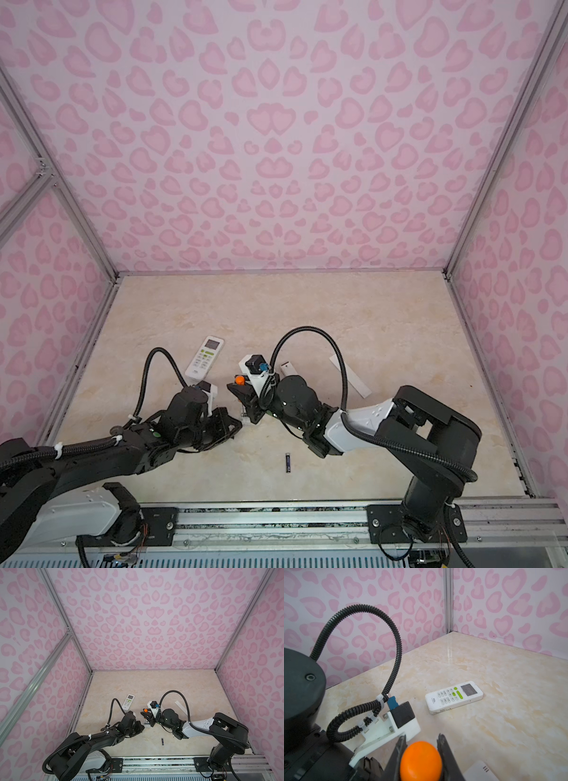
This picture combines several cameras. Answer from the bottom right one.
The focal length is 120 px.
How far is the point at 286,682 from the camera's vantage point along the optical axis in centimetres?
7.3

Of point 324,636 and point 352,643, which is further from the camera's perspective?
point 352,643

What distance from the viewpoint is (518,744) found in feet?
0.72

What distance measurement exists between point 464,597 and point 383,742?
0.67 m

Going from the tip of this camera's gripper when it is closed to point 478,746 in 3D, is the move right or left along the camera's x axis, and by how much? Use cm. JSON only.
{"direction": "right", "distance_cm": 10.1}

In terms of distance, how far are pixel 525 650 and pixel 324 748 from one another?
58.1cm

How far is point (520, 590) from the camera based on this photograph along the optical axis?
1.383 ft

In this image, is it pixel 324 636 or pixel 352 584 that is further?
pixel 352 584

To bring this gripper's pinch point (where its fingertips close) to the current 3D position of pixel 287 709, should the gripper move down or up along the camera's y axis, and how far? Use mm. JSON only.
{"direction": "up", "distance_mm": 31}

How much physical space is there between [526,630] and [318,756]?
2.038ft

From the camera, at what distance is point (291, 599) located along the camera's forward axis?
0.35m

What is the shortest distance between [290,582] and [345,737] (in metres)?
0.50

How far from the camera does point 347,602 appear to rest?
0.43m

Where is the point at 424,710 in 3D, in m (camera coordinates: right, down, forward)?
(-0.004, 0.085, 0.306)

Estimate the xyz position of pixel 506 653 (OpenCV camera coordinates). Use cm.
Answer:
(28.6, -6.9, 44.0)

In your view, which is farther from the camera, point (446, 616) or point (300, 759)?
point (446, 616)

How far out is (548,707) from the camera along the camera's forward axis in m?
0.27

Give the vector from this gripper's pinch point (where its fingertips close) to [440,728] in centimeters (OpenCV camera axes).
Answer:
(3.7, 5.9, 16.6)

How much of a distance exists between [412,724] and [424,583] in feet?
2.04

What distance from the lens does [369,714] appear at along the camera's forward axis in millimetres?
153

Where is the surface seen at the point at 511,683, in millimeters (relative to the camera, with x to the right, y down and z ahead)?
(227, 23, 331)

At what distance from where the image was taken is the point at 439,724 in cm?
26.8

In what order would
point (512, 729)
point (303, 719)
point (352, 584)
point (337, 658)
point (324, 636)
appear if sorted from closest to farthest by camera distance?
point (303, 719) < point (324, 636) < point (512, 729) < point (352, 584) < point (337, 658)

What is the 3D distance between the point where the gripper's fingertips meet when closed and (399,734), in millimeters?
72

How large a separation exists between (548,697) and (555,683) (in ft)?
0.19

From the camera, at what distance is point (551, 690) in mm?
297

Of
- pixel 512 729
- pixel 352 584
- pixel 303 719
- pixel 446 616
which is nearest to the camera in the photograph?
pixel 303 719
